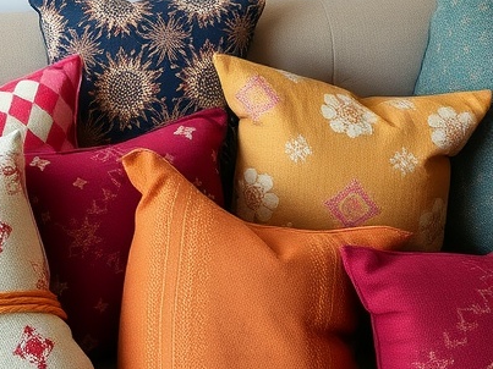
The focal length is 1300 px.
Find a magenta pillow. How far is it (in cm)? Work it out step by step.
Pixel: (107, 215)
Edge pixels: (59, 298), (212, 108)
Apparent size = sqrt((212 - 59)**2 + (298 - 108)**2) = 244 px
Real size ~ 33.5 cm
Depth = focal length * real size / apparent size = 1300 * 33.5 / 244 = 178.5 cm
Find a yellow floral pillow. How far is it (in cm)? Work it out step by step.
Pixel: (343, 153)
Edge pixels: (240, 136), (448, 170)
Apparent size = sqrt((448 - 240)**2 + (170 - 136)**2) = 211 px
Real size ~ 30.2 cm
Depth = focal length * real size / apparent size = 1300 * 30.2 / 211 = 186.1 cm
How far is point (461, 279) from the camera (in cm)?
166.2
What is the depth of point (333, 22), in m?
2.062
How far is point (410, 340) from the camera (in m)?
1.621
